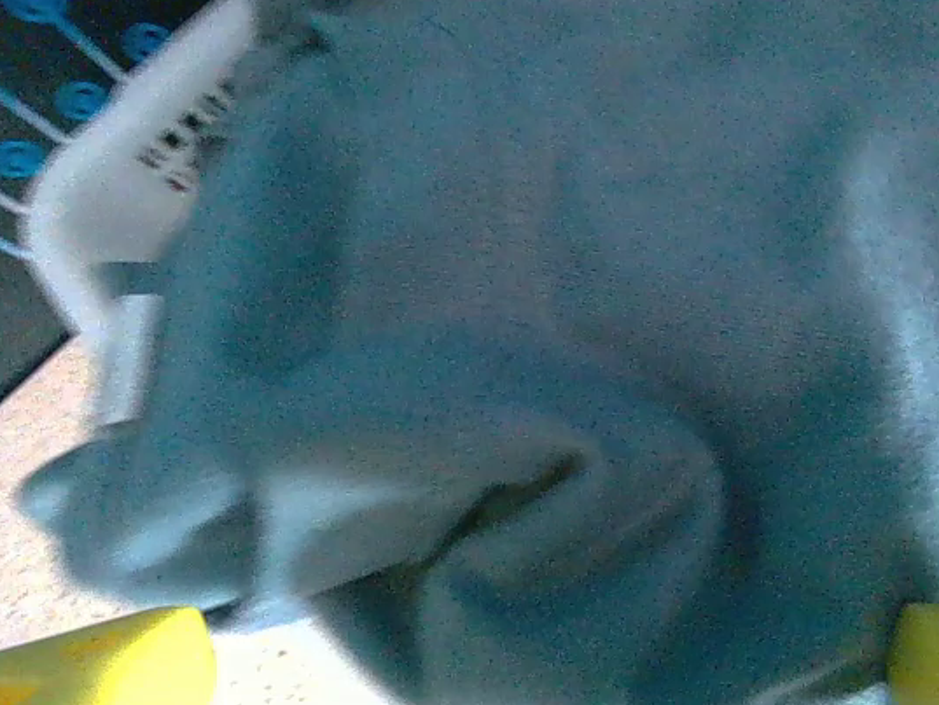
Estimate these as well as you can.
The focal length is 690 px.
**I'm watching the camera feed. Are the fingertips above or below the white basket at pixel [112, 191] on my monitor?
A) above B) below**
B

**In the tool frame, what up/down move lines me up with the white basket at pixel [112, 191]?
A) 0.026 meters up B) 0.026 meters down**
A

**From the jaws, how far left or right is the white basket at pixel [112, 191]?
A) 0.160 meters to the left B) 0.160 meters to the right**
A

